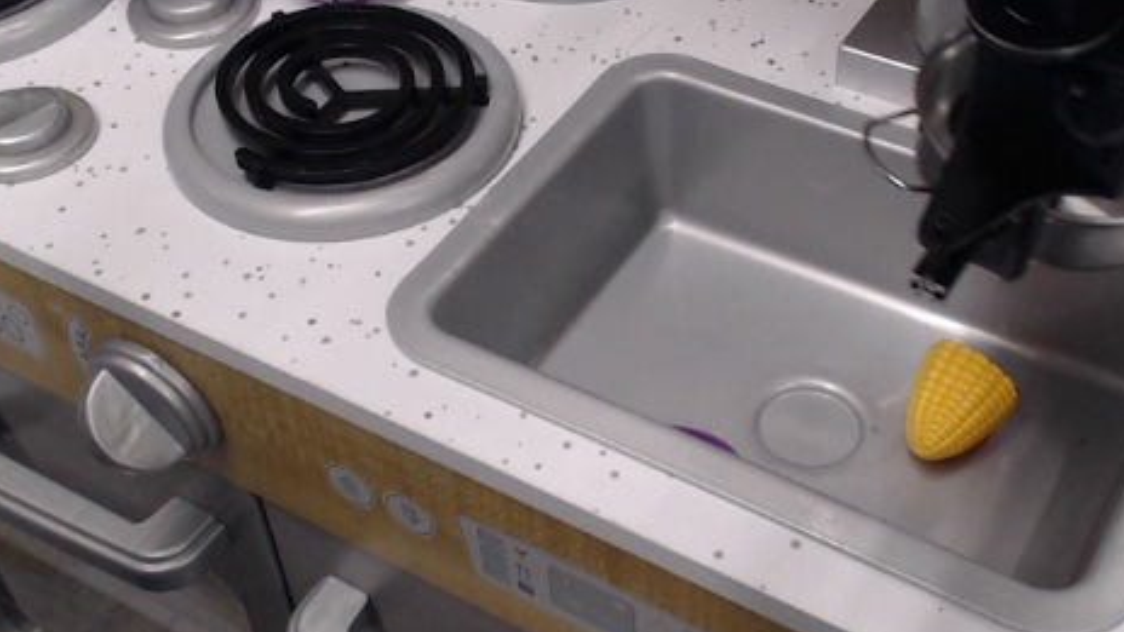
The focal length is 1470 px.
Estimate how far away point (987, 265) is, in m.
0.450
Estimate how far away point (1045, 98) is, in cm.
37.7
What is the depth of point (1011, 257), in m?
0.427
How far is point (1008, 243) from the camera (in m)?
0.420
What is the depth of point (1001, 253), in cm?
44.1
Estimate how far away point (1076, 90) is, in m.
0.368
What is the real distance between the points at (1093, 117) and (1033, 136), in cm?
2.1
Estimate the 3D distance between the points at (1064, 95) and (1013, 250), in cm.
6.3
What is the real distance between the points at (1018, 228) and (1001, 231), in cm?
0.6
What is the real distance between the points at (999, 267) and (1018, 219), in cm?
4.0
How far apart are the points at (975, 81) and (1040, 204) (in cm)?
4.8
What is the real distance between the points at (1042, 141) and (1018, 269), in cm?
5.8
